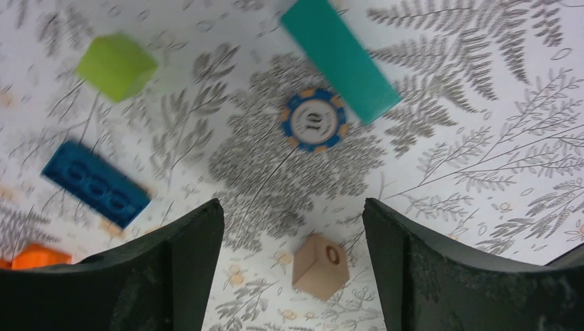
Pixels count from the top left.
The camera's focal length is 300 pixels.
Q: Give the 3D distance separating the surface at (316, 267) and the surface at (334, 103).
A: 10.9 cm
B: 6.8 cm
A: A
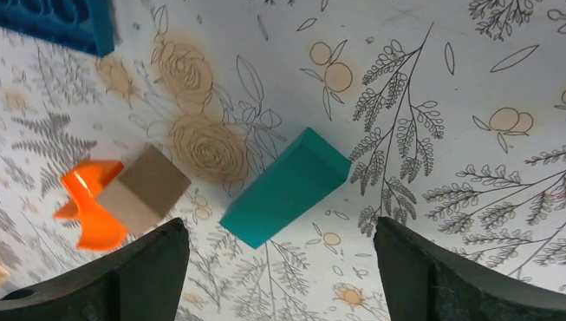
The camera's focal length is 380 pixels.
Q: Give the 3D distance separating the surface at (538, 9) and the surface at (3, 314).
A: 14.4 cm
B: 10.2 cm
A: A
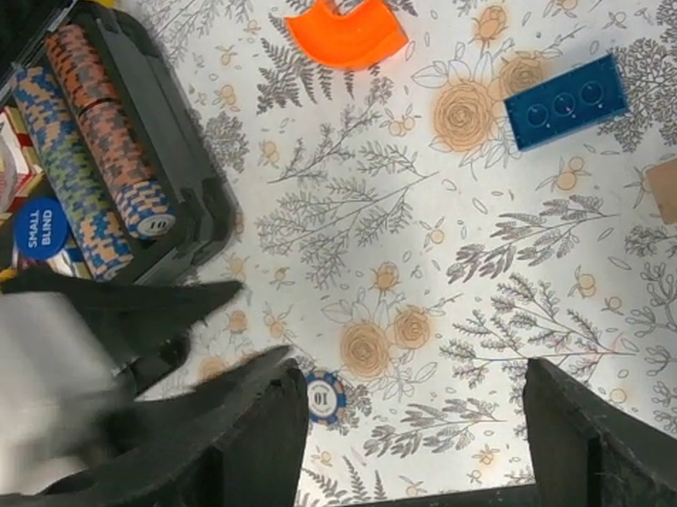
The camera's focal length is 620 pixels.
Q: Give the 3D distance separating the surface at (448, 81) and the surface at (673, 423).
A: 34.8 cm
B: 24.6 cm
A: B
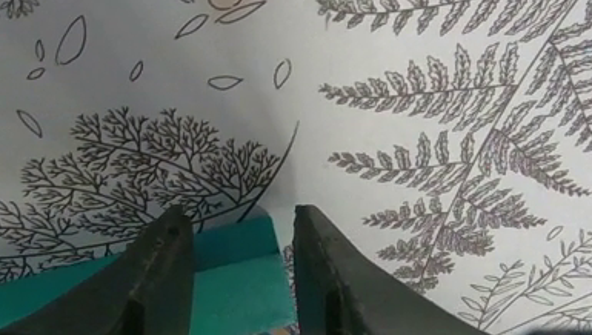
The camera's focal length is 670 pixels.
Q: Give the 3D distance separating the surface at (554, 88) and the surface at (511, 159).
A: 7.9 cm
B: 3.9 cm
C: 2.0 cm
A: C
